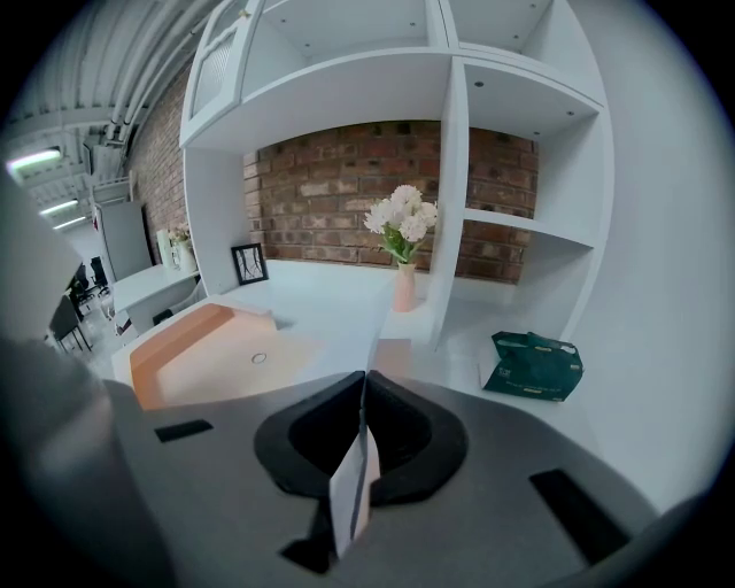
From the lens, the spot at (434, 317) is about 300 mm away.
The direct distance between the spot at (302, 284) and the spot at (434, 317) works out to 493 mm.
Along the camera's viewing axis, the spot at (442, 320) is 292 mm out.
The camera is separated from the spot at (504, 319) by 398 mm.
